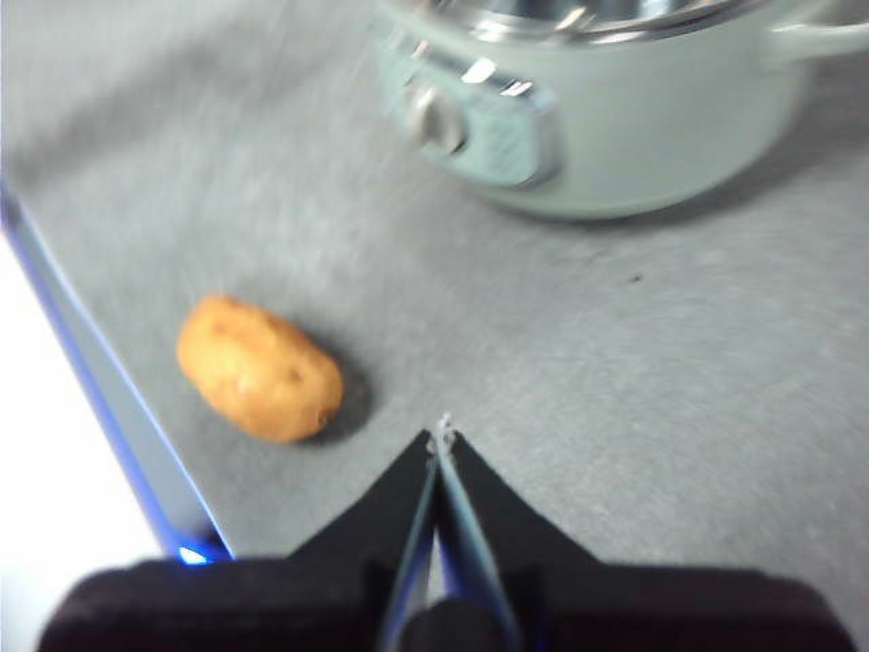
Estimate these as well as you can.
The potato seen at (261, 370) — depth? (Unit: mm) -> 298 mm
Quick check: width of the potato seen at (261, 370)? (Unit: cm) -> 5.8 cm
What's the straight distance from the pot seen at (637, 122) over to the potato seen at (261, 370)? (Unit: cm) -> 21.0 cm
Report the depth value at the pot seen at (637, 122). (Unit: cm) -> 27.7 cm
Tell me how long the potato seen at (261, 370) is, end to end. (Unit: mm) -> 95 mm
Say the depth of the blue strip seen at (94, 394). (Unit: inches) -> 14.5 in
